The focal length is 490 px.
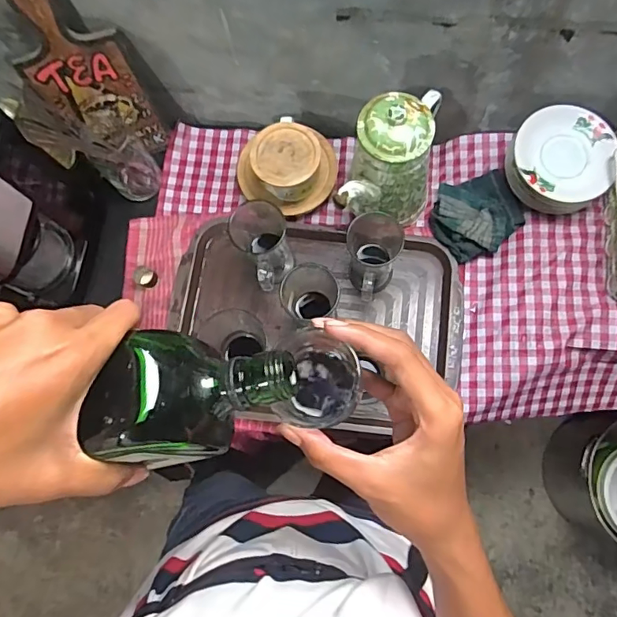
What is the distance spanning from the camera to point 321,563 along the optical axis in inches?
16.42

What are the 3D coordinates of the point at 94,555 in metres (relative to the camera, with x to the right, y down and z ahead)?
(-0.594, 0.692, 1.436)

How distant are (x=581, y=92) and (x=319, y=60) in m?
0.381

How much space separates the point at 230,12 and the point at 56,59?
0.824 ft

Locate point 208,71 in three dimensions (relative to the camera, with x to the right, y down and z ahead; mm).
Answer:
(-148, -360, 768)

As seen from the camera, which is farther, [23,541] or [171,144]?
[23,541]

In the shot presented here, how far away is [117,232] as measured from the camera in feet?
2.738

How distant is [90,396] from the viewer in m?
0.240

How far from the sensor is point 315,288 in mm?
702

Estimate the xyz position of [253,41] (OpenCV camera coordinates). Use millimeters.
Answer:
(-72, -365, 685)

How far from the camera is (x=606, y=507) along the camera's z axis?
3.473 feet

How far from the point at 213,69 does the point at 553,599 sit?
4.858ft

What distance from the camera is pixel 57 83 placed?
2.384 feet

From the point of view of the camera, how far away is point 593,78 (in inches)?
25.89

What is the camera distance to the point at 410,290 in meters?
0.759

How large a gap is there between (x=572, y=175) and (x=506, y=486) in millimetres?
973

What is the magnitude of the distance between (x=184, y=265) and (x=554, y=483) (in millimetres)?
1166

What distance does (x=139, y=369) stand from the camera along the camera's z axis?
0.250 meters

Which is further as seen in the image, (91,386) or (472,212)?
(472,212)

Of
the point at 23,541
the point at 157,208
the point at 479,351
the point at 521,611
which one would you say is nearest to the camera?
the point at 479,351

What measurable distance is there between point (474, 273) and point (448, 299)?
0.065m

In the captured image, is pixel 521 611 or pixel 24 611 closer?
pixel 521 611

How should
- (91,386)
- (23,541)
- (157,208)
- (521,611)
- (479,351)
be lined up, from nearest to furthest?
(91,386) → (479,351) → (157,208) → (521,611) → (23,541)
